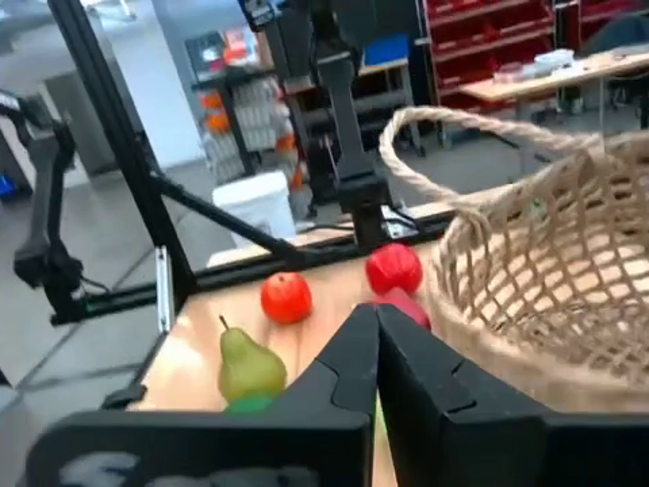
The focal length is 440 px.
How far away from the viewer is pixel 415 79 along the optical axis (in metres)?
4.016

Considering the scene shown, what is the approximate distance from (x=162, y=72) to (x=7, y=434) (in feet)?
12.904

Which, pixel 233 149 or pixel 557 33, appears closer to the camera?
pixel 233 149

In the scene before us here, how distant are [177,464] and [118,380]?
2.363 metres

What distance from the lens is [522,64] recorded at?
261.4cm

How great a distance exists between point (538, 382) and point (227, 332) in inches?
13.76

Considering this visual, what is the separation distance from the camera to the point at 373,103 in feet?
13.359

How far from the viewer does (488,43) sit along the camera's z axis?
3.750 m

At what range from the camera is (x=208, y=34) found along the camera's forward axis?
14.584 ft

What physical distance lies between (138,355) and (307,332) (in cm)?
194.4

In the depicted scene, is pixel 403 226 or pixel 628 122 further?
pixel 628 122

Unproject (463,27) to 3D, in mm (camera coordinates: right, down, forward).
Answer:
(1190, -1851, 3730)

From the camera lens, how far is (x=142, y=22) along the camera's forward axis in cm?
459.1

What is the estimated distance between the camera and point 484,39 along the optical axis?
375.5 centimetres

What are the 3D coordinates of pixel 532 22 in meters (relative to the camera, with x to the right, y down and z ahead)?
(1.761, -1.875, 3.668)

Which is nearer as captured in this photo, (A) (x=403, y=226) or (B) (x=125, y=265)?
(A) (x=403, y=226)

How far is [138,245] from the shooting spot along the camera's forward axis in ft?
12.528

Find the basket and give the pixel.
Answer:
[599, 257]
